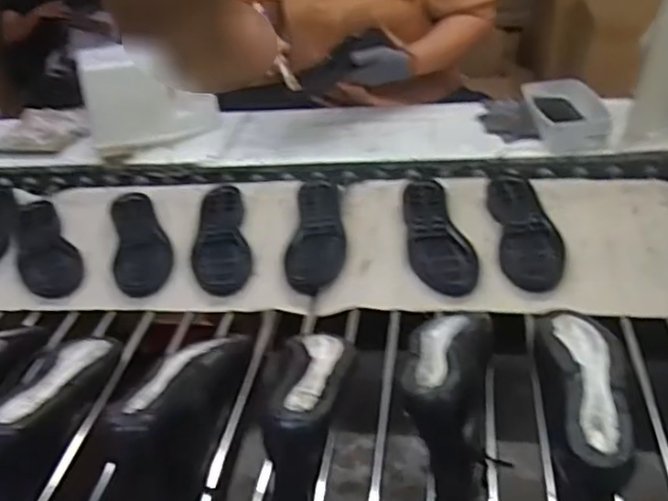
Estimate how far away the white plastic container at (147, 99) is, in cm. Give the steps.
Endpoints: (89, 122), (213, 96)
Real size ≈ 25.4 cm
Size in pixels = √((213 − 89)² + (122 − 96)²) = 127 px
Focal length ≈ 650 px
Distance = focal length × real size ÷ size in pixels = 650 × 25.4 ÷ 127 = 130.0 cm
